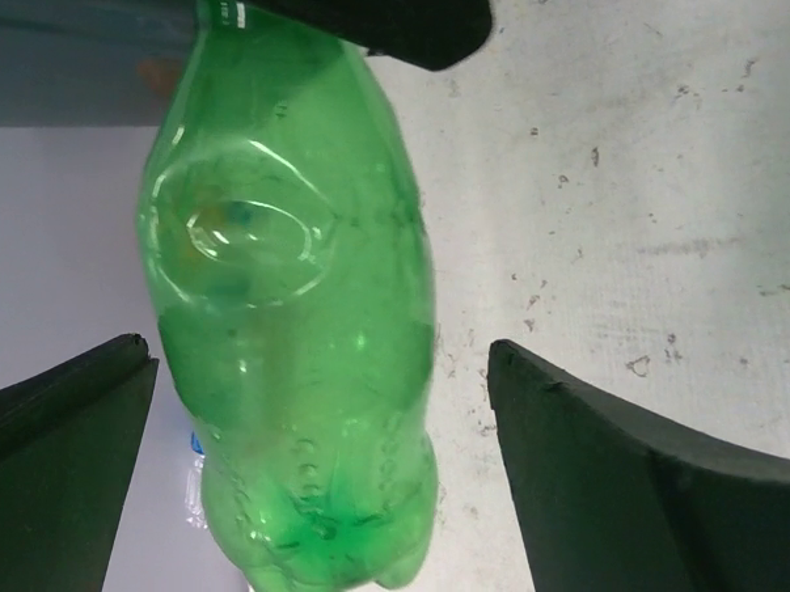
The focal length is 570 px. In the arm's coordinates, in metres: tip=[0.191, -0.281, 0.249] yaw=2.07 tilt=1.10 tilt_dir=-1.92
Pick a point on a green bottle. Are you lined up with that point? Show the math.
Green bottle: pixel (283, 241)
Going straight down, the gripper lands at: (691, 277)
Error right in the picture ≈ 0.023 m (measured parallel to the ground, though from here the point appears left of the landing spot)
Error up in the picture ≈ 0.031 m
Picture right, in the arm's axes = (cos(yaw), sin(yaw)) = (cos(2.07), sin(2.07)) = (-0.479, 0.878)
Picture up, in the arm's axes = (-sin(yaw), cos(yaw)) = (-0.878, -0.479)
Move = error right · picture right + error up · picture up = 0.023 · (-0.479, 0.878) + 0.031 · (-0.878, -0.479) = (-0.038, 0.005) m
New position = tip + move = (0.191, -0.281) + (-0.038, 0.005) = (0.153, -0.276) m
Distance to move = √((-0.038)² + 0.005²) = 0.038 m
Lined up (within 0.02 m)? 0.038 ≥ 0.02, so no
